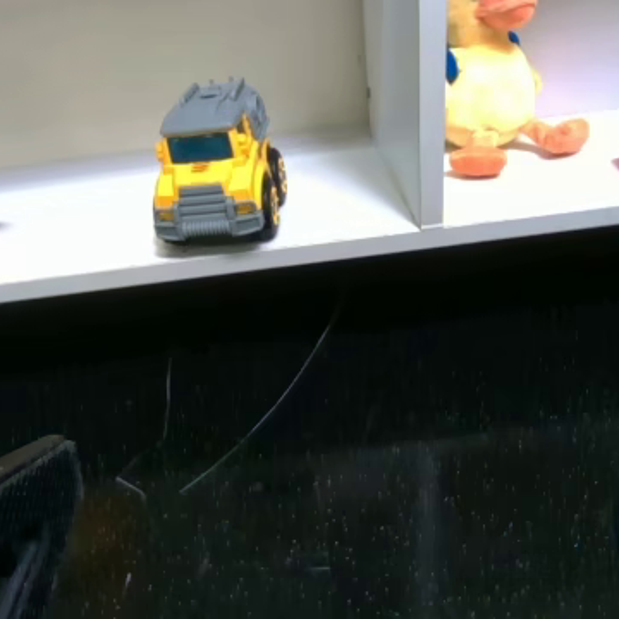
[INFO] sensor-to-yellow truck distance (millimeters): 277
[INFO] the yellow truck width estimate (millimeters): 69
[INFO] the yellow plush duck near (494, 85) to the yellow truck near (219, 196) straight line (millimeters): 188
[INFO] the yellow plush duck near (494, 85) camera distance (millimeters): 340
